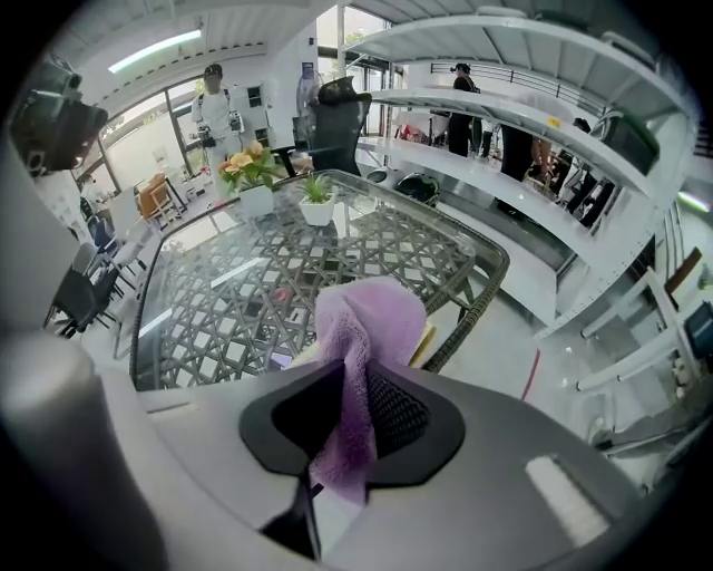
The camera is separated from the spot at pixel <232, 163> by 25.1 centimetres.
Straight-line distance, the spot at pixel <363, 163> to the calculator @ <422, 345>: 221.8 centimetres.
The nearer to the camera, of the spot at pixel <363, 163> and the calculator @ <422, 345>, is the calculator @ <422, 345>.
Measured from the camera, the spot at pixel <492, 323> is 81.7 centimetres away.
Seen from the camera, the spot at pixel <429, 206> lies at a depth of 35.5 centimetres.
